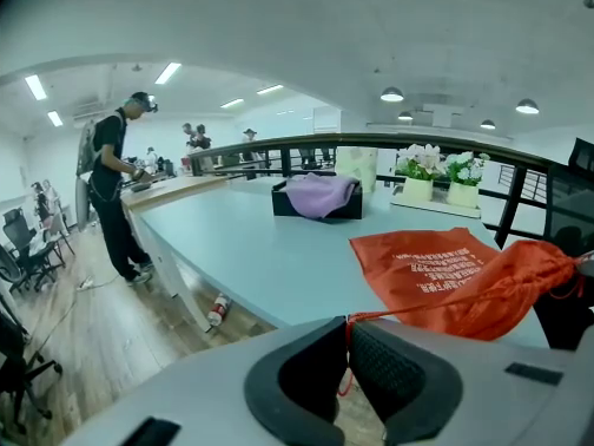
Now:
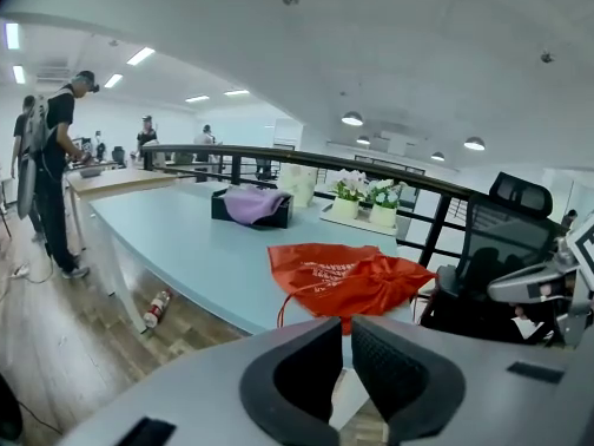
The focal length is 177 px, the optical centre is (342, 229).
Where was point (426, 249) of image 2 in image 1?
[500, 230]
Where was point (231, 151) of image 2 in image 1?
[280, 144]
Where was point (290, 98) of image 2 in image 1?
[324, 85]
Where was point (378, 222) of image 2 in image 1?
[459, 203]
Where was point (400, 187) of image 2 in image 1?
[481, 160]
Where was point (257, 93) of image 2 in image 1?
[289, 86]
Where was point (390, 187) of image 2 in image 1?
[471, 160]
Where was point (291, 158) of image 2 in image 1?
[345, 141]
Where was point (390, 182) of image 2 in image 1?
[470, 155]
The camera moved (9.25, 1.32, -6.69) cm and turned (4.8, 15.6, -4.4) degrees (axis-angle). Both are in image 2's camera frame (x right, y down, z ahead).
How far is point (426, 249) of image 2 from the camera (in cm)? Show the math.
Same point in image 1: (500, 230)
Lens distortion: too large to triangulate
Depth ~ 103.1 cm
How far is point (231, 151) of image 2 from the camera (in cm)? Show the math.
Same point in image 1: (280, 144)
Lens distortion: too large to triangulate
Depth ~ 108.1 cm
